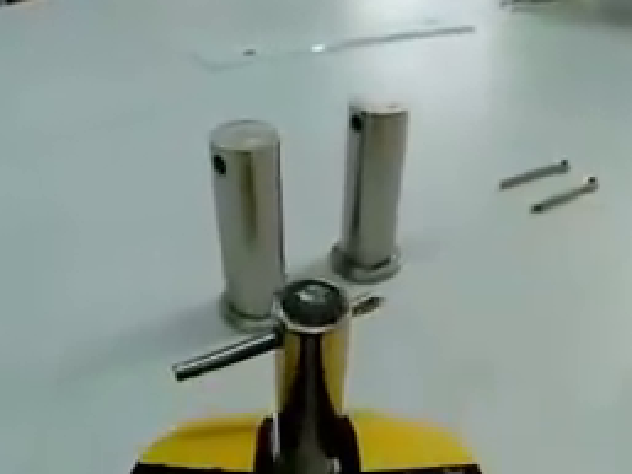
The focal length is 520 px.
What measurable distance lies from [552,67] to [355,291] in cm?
34.4

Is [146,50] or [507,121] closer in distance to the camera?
[507,121]

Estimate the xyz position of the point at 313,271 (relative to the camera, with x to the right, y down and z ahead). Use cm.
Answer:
(-0.1, 1.3, 19.2)

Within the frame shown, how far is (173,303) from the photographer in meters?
0.177

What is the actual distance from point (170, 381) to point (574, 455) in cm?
12.0

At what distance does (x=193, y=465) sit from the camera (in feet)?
0.279

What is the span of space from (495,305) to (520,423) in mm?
50

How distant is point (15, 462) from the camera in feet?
0.392

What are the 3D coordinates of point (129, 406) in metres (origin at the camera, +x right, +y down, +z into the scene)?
(-0.054, 0.051, 0.140)

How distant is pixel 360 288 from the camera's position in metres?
0.186

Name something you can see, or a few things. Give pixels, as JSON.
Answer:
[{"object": "cotter pin", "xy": [234, 352]}]

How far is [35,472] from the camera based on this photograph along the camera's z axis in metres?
0.118

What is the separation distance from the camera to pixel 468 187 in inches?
9.53

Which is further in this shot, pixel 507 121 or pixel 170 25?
pixel 170 25

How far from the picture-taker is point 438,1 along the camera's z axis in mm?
638

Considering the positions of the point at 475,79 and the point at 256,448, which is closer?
the point at 256,448

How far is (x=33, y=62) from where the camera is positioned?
1.387 ft

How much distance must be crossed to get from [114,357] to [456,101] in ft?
0.891
